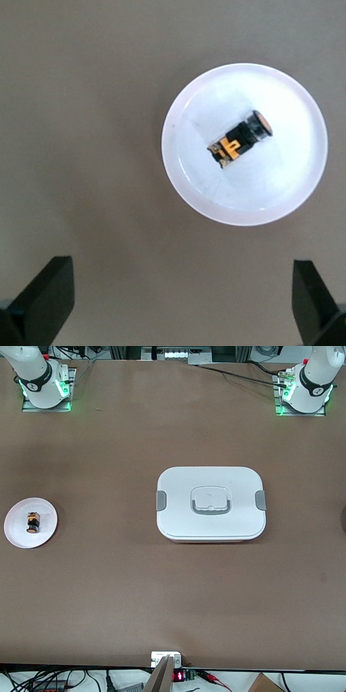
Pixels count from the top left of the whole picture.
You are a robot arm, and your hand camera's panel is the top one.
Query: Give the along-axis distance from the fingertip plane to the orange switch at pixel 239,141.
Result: Close to 23.9 cm.
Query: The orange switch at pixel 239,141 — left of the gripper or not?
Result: Nope.
